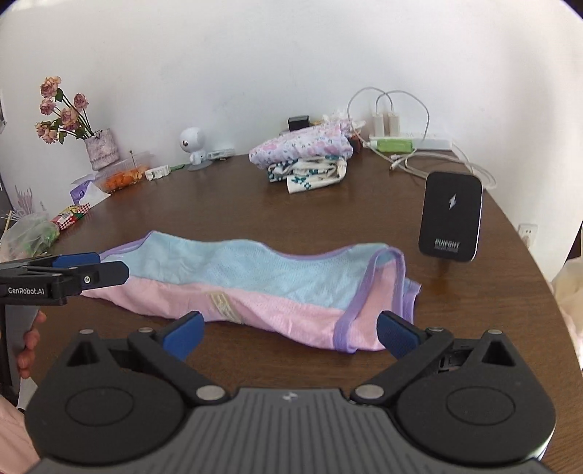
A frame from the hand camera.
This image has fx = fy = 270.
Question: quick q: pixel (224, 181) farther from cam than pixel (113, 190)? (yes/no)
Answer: no

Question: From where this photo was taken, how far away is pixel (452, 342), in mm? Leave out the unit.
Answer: 75

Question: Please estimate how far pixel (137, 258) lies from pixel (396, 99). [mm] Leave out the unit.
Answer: 693

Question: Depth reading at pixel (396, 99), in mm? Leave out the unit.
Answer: 598

